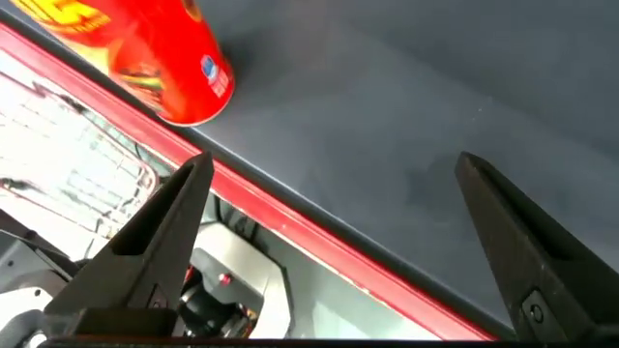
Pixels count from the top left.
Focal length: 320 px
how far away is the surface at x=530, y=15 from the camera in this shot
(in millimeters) 239
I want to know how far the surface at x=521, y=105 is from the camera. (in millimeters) 221
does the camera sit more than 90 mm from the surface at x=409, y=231 yes
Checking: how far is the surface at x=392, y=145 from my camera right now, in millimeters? 219
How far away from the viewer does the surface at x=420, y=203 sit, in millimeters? 208
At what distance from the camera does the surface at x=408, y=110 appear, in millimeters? 225
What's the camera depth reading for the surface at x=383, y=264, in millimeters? 204
